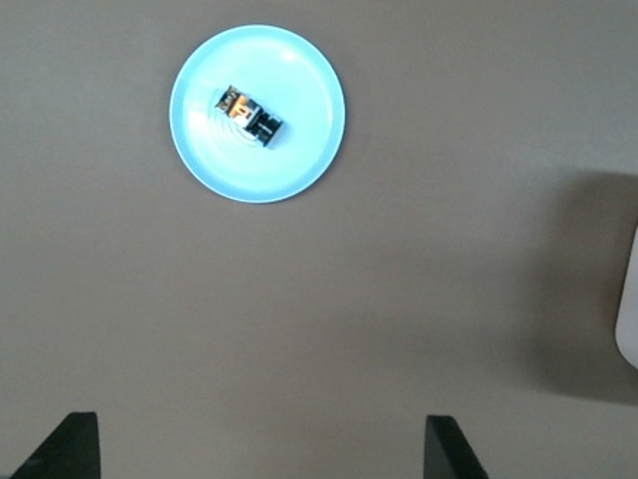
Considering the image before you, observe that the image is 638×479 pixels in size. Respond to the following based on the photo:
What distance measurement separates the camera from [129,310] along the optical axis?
0.621 m

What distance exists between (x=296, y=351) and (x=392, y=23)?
14.76 inches

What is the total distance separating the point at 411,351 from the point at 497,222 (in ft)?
0.567

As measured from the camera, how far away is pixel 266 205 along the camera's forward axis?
0.613 m

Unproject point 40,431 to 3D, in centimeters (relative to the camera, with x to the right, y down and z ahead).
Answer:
(-32.6, 22.5, 63.3)

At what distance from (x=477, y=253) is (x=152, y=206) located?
1.197 feet

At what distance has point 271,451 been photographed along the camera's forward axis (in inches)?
25.30

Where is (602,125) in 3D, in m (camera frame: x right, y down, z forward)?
(0.309, -0.125, 0.613)

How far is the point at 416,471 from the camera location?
65.0 centimetres

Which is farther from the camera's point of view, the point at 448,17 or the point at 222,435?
the point at 222,435

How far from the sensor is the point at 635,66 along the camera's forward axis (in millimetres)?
607

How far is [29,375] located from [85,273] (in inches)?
5.46

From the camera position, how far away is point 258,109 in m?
0.564

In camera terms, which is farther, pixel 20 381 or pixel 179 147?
pixel 20 381

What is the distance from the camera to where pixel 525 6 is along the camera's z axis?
0.598 m

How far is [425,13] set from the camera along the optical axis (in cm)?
59.6

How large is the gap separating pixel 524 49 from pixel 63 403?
65.2 cm

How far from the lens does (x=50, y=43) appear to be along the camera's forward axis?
0.588 m

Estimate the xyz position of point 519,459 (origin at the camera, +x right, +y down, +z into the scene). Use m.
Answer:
(0.233, 0.256, 0.652)

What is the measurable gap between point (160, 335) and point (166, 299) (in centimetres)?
4.2

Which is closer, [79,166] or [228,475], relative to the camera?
[79,166]
